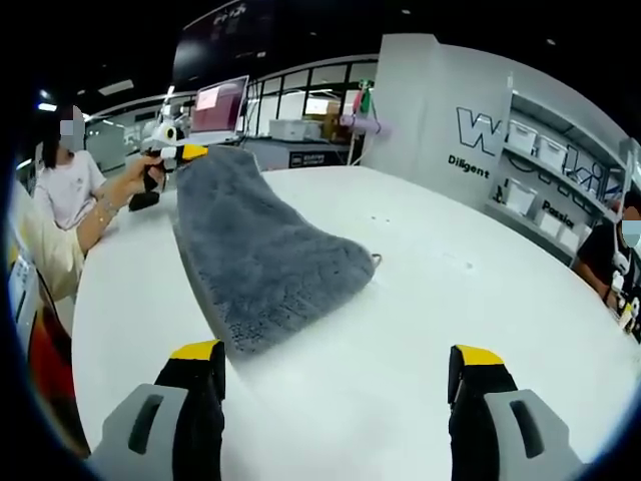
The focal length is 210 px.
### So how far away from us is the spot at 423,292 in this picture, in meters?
0.269 m.

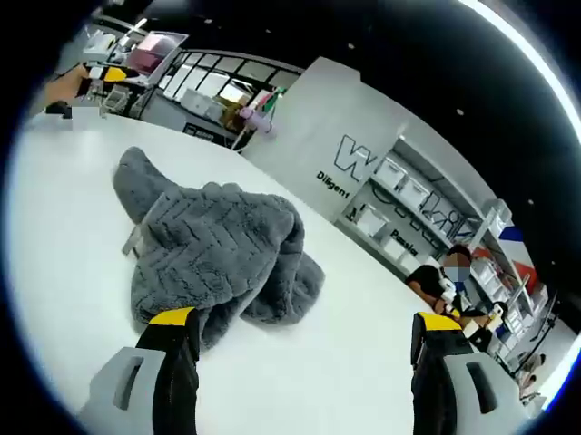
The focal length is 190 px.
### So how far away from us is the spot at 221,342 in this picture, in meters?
0.131 m.

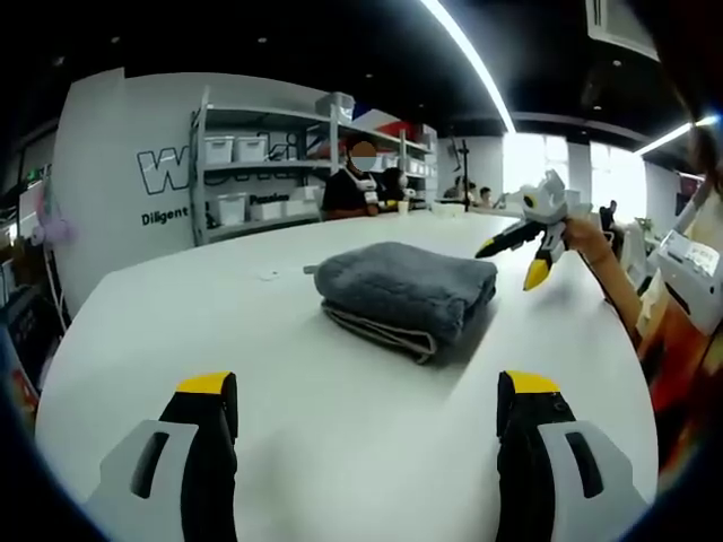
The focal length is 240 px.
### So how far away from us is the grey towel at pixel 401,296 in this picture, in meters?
0.205 m.

